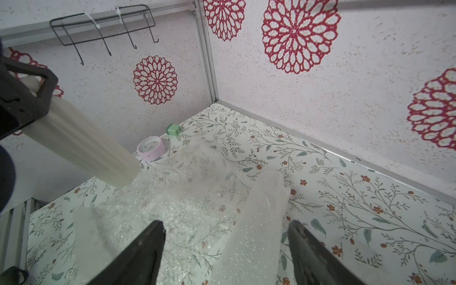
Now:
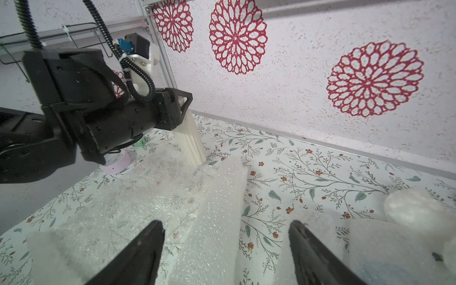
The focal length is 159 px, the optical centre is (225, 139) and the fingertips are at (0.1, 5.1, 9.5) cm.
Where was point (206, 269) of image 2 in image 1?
out of view
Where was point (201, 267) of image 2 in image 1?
out of view
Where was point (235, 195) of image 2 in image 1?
[274, 215]
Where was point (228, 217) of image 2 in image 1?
[264, 240]
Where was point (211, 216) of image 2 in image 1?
[246, 233]
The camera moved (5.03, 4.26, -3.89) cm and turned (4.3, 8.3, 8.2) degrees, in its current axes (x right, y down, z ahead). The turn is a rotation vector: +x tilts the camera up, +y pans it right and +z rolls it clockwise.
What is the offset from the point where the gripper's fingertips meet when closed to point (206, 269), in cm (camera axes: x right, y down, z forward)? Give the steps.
In image 1: out of view, so can't triangulate
Estimated depth ≈ 22.9 cm
Right of the camera ≈ -2.8 cm
Down from the camera ≈ 17.4 cm
From the fingertips = (right, down, depth) - fingertips = (-2.8, 17.4, 22.9) - (0.1, 5.1, 9.5) = (-2.9, 12.3, 13.4) cm
Between the fingers? no
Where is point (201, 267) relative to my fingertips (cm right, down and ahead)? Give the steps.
In image 1: out of view, so can't triangulate
Estimated depth ≈ 23.1 cm
Right of the camera ≈ -3.6 cm
Down from the camera ≈ 17.3 cm
From the fingertips = (right, down, depth) - fingertips = (-3.6, 17.3, 23.1) - (0.1, 5.1, 9.5) = (-3.7, 12.2, 13.6) cm
Between the fingers? no
